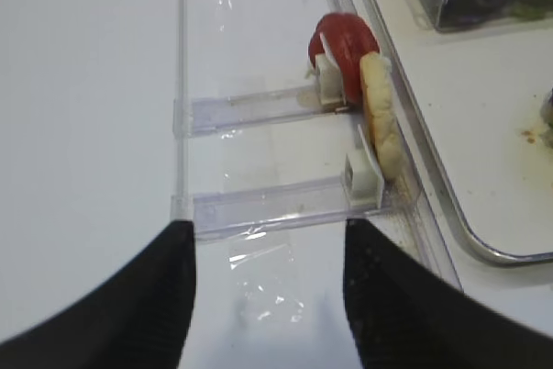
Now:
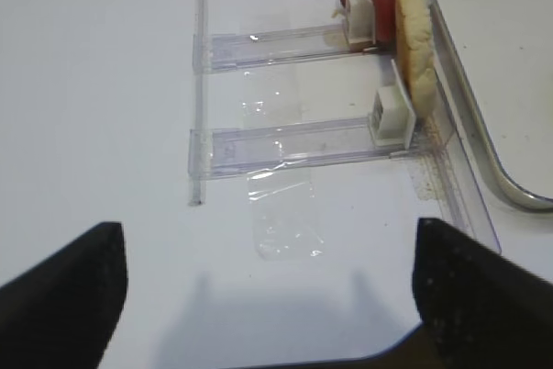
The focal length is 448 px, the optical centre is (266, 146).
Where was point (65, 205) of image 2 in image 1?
[49, 278]
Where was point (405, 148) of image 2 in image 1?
[378, 207]
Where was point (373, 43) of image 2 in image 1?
[344, 103]
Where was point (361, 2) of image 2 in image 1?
[329, 67]
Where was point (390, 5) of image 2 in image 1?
[355, 71]
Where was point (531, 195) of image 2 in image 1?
[495, 252]
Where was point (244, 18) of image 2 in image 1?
[221, 82]
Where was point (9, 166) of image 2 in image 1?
out of view
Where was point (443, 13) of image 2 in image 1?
[408, 71]
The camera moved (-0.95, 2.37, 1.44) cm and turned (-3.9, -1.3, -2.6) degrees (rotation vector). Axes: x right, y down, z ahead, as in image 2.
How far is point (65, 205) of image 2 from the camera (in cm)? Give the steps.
In image 1: (49, 278)
Lens distortion: small
Without the rotation = (49, 278) rotated by (3.9, 1.3, 2.6) degrees = (60, 235)
Shift in y = 235 − 205 = 30 px
Pixels from centre = 235 − 146 = 89 px
Depth = (focal length × move down − pixels from centre × move ahead) ÷ shift = (448 × 2.37 − 89 × 1.44) ÷ 30 = (1061.76 − 128.16) ÷ 30 = 933.6 ÷ 30 = 31.1 cm
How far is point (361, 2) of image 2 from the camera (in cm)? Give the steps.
In image 1: (329, 67)
Lens distortion: small
Without the rotation = (329, 67) rotated by (3.9, 1.3, 2.6) degrees = (345, 38)
Shift in y = 38 − 2 = 36 px
Pixels from centre = 38 − 146 = -108 px
Depth = (focal length × move down − pixels from centre × move ahead) ÷ shift = (448 × 2.37 − (-108) × 1.44) ÷ 36 = (1061.76 − (-155.52)) ÷ 36 = 1217.28 ÷ 36 = 33.8 cm
